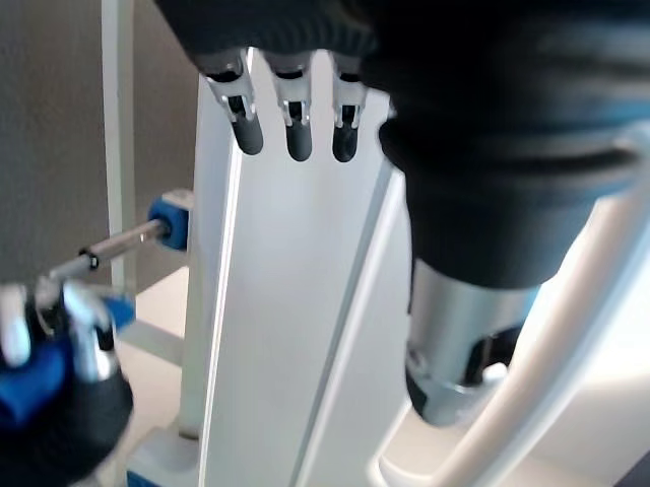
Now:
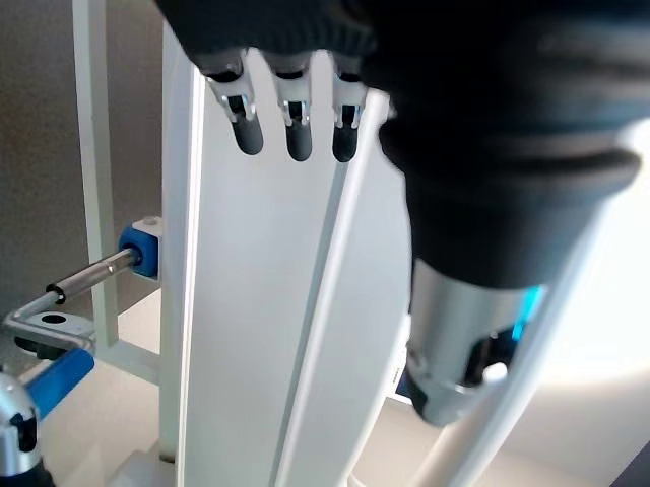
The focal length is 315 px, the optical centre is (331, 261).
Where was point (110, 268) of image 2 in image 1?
[141, 237]
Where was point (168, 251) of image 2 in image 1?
[200, 220]
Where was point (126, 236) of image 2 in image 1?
[156, 207]
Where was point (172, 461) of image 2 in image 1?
[194, 437]
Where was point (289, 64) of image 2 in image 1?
on the gripper
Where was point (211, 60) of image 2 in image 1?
on the gripper
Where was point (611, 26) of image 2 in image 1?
on the gripper
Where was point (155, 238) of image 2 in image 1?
[186, 212]
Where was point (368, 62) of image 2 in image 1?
on the gripper
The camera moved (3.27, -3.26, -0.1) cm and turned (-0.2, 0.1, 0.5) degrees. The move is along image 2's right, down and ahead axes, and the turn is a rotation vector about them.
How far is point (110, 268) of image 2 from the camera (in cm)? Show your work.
Same point in image 1: (141, 237)
Lens distortion: small
Corrected for the turn = (141, 237) rotated by (0.2, -0.1, -0.5) degrees = (140, 238)
Shift in x = 140 - 110 = 30 px
Pixels from centre = 140 - 331 = -191 px
Depth = (focal length * move right - pixels from centre * move ahead) / shift = (315 * 3.27 - (-191) * (-0.1)) / 30 = (1030.05 - 19.1) / 30 = 1010.95 / 30 = 33.7 cm
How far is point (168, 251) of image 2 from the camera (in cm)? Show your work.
Same point in image 1: (200, 220)
Lens distortion: small
Corrected for the turn = (200, 220) rotated by (0.2, -0.1, -0.5) degrees = (199, 220)
Shift in x = 199 - 168 = 31 px
Pixels from centre = 199 - 331 = -132 px
Depth = (focal length * move right - pixels from centre * move ahead) / shift = (315 * 3.27 - (-132) * (-0.1)) / 31 = (1030.05 - 13.2) / 31 = 1016.85 / 31 = 32.8 cm
